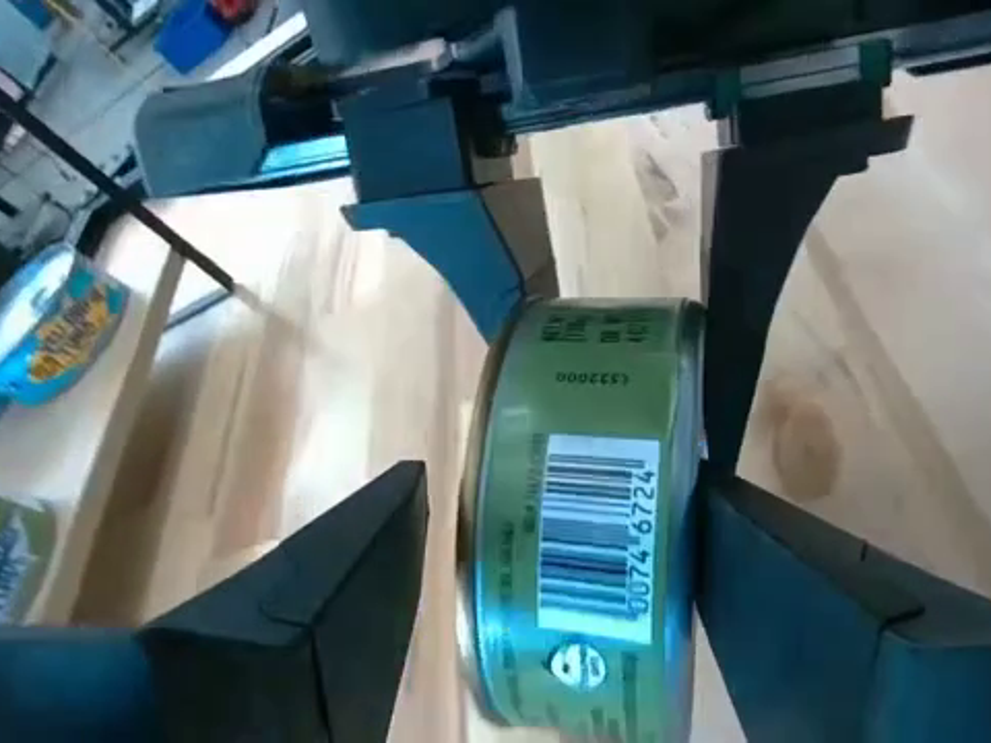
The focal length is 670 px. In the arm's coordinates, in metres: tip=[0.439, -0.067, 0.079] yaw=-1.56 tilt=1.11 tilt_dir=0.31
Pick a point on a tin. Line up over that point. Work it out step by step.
Tin: pixel (587, 506)
Going straight down, the gripper lands at: (559, 494)
Error right in the picture ≈ 0.011 m
Error up in the picture ≈ -0.011 m
Picture right, in the arm's axes = (cos(yaw), sin(yaw)) = (cos(-1.56), sin(-1.56)) = (0.011, -1.000)
Picture up, in the arm's axes = (-sin(yaw), cos(yaw)) = (1.000, 0.011)
Move = error right × picture right + error up × picture up = 0.011 × (0.011, -1.000) + (-0.011) × (1.000, 0.011) = (-0.011, -0.011) m
Goal = tip + move = (0.439, -0.067) + (-0.011, -0.011) = (0.428, -0.078) m
Length of the move = √((-0.011)² + (-0.011)²) = 0.016 m
Lined up to begin with (within 0.02 m)? 0.016 < 0.02, so yes
